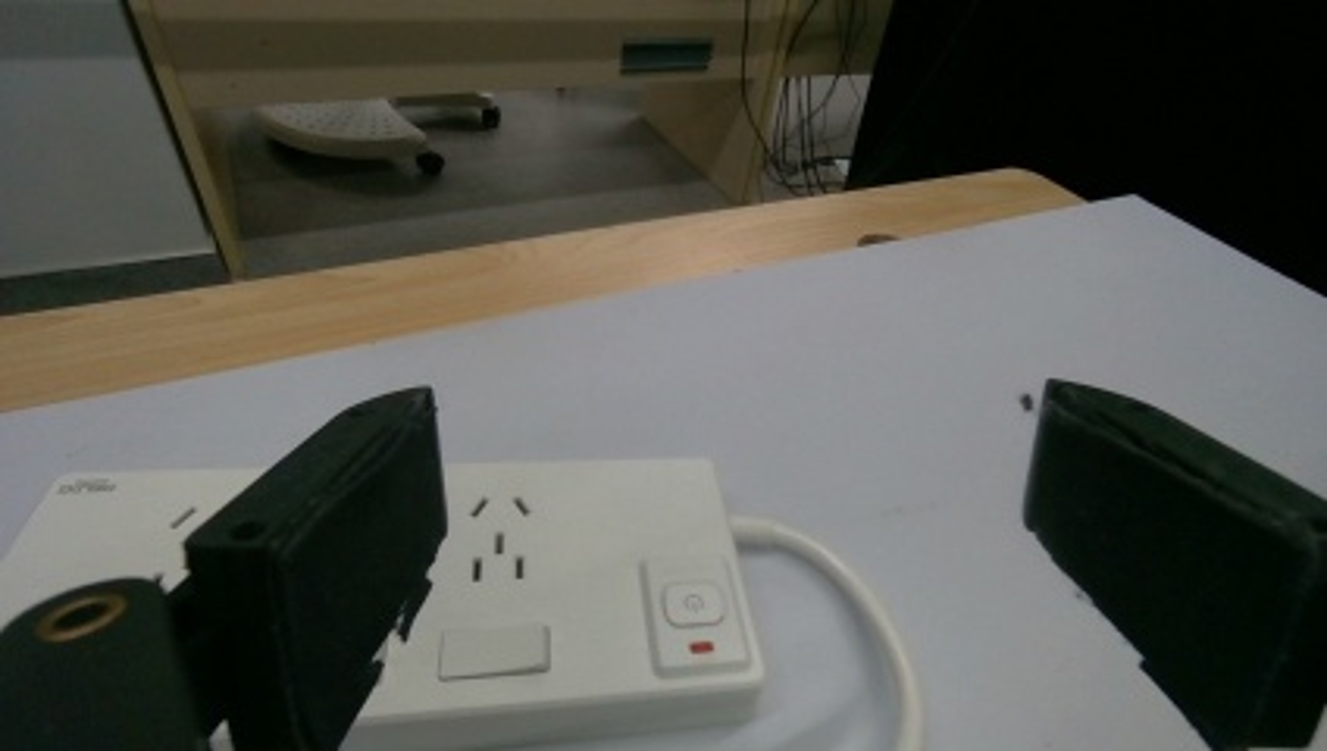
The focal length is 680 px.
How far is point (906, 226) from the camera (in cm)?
51.0
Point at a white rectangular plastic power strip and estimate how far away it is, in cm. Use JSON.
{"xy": [583, 636], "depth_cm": 19.6}
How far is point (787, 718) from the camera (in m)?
0.211
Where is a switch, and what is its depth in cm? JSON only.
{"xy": [486, 652], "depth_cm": 18.7}
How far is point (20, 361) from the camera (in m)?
0.305
